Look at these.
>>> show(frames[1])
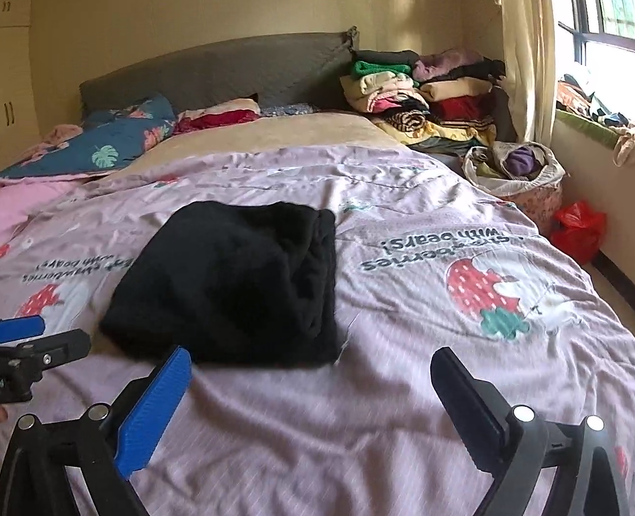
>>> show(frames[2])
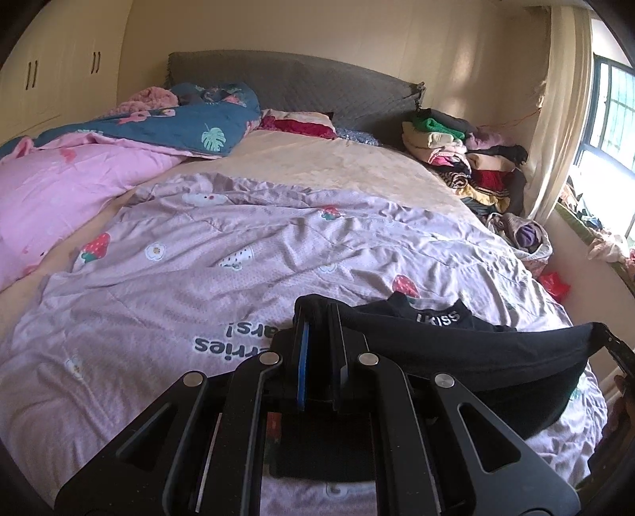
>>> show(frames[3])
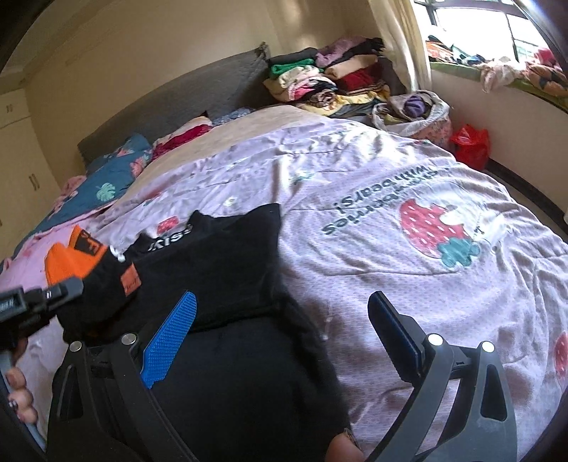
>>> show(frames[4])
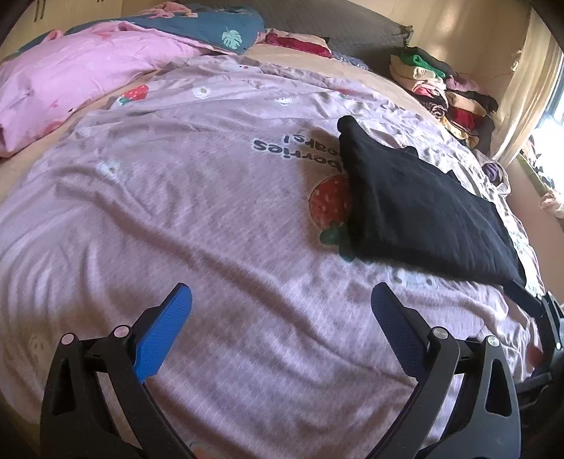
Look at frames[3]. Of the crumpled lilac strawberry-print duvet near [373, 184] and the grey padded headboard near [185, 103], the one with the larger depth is the grey padded headboard.
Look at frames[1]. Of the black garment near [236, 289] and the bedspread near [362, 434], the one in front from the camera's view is the bedspread.
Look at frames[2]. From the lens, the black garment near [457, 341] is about 20cm away.
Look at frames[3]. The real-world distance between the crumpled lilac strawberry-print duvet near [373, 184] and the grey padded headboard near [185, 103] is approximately 195cm.
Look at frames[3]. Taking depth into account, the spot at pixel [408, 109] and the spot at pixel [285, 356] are 145cm apart.
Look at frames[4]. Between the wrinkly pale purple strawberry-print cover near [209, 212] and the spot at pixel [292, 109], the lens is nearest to the wrinkly pale purple strawberry-print cover near [209, 212].
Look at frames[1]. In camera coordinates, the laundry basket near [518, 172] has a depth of 114cm.
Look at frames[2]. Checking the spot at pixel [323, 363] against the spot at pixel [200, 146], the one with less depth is the spot at pixel [323, 363].
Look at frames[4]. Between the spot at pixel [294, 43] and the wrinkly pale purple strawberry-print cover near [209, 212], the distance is 161cm.
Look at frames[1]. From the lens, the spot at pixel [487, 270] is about 30cm away.
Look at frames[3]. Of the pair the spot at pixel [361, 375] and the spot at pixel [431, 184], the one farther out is the spot at pixel [431, 184].
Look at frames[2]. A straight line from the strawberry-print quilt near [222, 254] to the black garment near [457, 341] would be 34cm long.
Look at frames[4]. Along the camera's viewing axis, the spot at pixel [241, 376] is 11cm out.
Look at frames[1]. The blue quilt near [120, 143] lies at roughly 96cm from the camera.
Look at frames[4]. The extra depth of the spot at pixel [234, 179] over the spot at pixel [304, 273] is 5cm.
